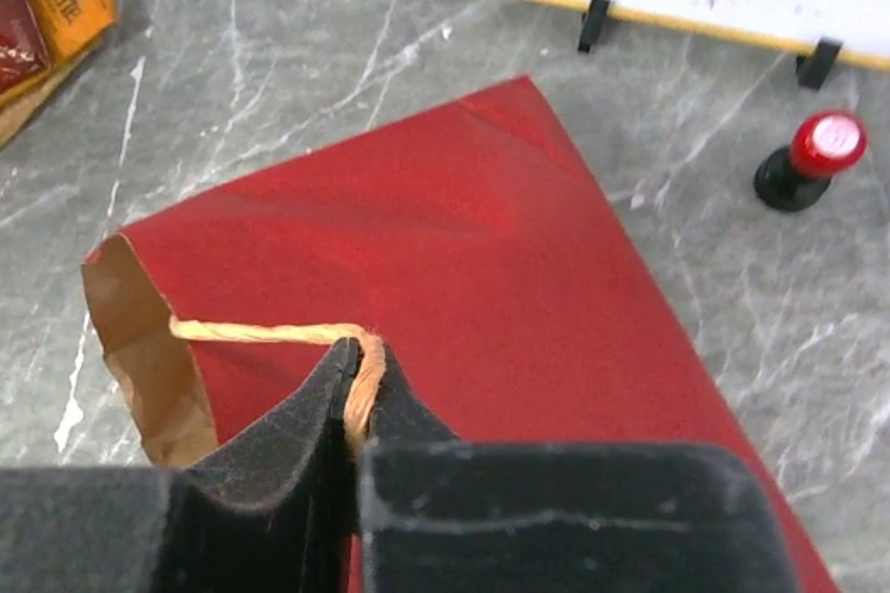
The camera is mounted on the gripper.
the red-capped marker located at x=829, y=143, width 3.1 centimeters
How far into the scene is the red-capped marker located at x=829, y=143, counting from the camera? 36.7 centimeters
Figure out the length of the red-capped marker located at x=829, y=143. 7.8 centimeters
